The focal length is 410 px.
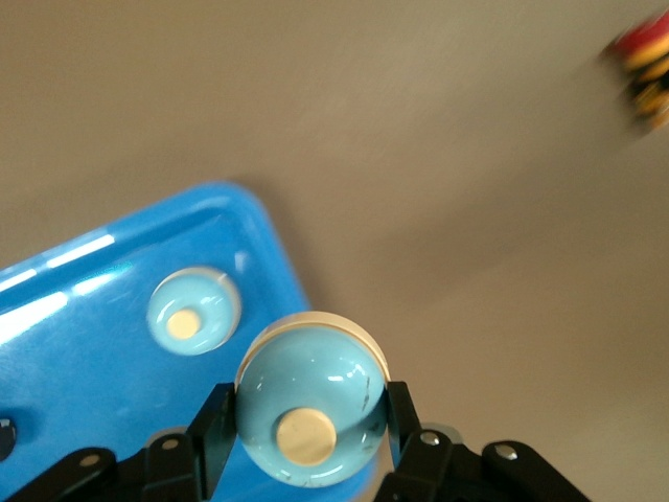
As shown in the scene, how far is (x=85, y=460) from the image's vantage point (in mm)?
102

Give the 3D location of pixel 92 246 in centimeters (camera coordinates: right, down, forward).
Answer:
(-15.9, -0.4, 26.1)

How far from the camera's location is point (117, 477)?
10.5 centimetres

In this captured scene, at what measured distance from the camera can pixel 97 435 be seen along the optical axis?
30.9 centimetres

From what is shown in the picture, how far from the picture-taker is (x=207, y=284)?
0.276 m

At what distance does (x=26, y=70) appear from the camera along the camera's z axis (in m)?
0.276

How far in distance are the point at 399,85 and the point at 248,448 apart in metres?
0.265

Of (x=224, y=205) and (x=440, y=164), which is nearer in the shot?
(x=224, y=205)

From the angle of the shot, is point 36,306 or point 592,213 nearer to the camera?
point 36,306

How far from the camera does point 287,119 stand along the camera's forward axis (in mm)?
299

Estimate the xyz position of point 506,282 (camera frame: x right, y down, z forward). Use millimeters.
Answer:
(140, 25, 333)

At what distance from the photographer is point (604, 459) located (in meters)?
0.366

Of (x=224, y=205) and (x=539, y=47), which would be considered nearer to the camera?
(x=224, y=205)

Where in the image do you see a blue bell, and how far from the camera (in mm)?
(308,412), 133 mm

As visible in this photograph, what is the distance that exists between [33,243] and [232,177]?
151 millimetres

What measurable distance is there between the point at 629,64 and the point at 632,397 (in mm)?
285

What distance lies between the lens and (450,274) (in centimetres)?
32.7

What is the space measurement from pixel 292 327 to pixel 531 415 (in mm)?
295
